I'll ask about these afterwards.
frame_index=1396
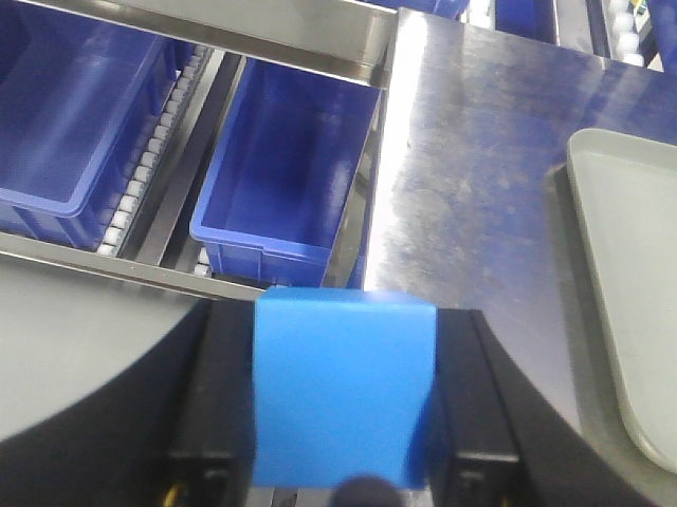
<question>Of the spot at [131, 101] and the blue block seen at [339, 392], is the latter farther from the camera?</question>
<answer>no</answer>
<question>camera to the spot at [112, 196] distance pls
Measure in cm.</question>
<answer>90.9cm</answer>
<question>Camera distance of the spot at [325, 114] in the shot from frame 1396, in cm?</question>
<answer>116.2cm</answer>
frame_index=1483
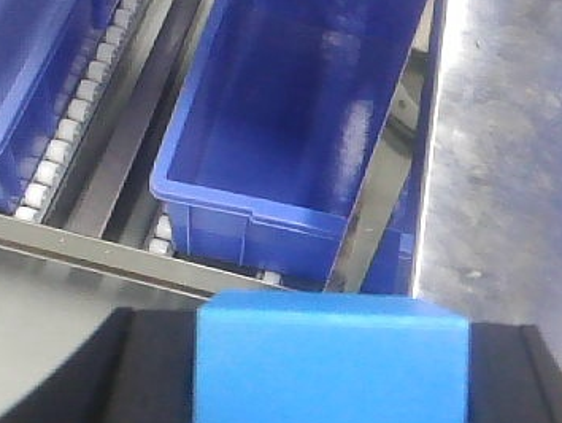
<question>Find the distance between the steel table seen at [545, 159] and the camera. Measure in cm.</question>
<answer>36.3cm</answer>
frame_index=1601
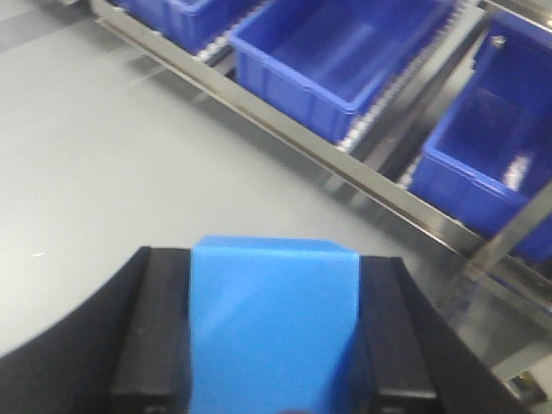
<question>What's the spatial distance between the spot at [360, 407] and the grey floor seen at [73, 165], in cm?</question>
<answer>135.0cm</answer>
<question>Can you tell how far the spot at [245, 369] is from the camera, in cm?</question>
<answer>11.0cm</answer>
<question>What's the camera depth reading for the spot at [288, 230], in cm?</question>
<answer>128.6cm</answer>
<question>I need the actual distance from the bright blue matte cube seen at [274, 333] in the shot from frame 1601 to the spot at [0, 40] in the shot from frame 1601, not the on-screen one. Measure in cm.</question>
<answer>173.0cm</answer>
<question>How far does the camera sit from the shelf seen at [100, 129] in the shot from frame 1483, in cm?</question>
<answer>107.1cm</answer>
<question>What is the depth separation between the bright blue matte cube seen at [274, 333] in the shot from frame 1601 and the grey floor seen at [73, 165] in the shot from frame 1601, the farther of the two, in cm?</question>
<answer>120.3cm</answer>
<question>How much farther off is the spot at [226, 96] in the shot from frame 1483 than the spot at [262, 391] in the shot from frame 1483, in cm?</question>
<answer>98.6cm</answer>
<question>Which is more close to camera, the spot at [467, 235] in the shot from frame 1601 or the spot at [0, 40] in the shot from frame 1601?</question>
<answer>the spot at [467, 235] in the shot from frame 1601</answer>
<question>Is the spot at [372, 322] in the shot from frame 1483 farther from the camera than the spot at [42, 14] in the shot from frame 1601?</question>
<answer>no</answer>
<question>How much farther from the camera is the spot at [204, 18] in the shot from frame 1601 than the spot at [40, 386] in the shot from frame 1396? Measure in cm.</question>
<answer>25.3cm</answer>
